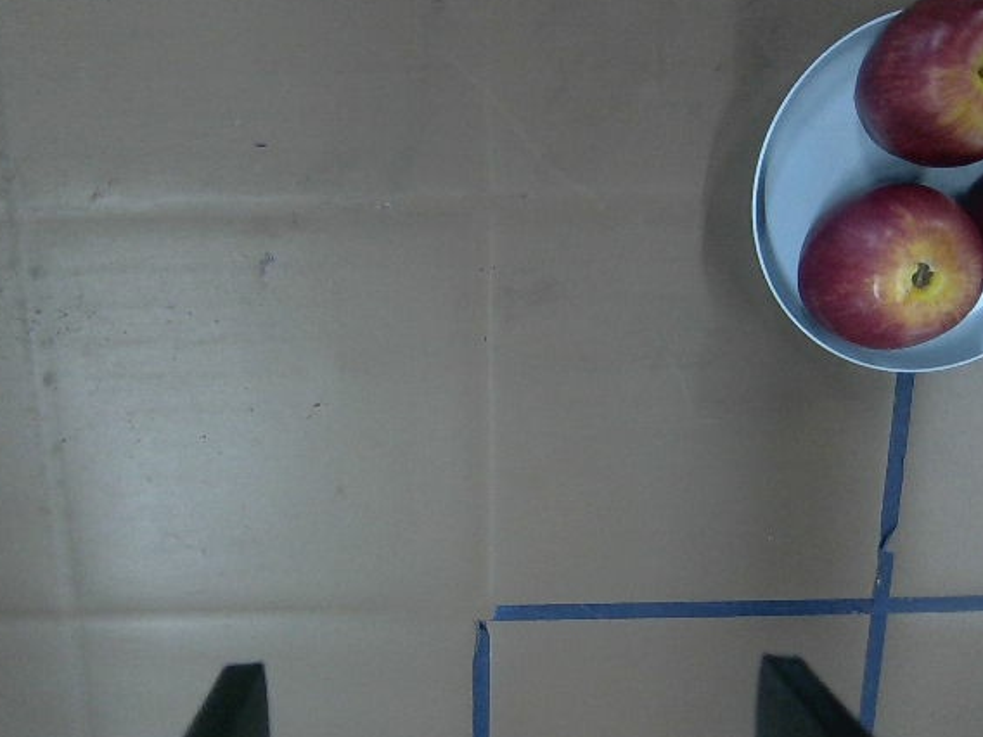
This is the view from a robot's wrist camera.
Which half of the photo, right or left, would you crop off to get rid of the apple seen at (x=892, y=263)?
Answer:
right
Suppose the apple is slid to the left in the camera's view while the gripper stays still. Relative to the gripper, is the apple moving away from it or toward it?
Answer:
toward it
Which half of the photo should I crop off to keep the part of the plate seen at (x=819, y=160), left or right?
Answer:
left
